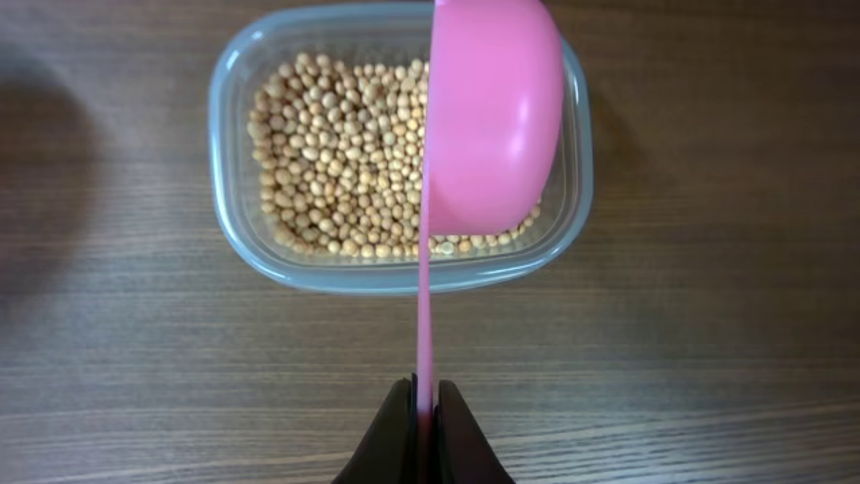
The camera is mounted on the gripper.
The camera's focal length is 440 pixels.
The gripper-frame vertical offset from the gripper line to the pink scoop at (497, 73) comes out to 0.06m up.
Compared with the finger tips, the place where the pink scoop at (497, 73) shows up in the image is higher.
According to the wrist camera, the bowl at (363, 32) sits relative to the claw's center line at 0.08m up.
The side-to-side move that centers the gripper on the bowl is 0.03m left.
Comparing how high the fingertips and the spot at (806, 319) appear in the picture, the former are lower.
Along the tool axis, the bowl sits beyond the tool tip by 0.13m.
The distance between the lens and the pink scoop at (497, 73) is 0.10m.
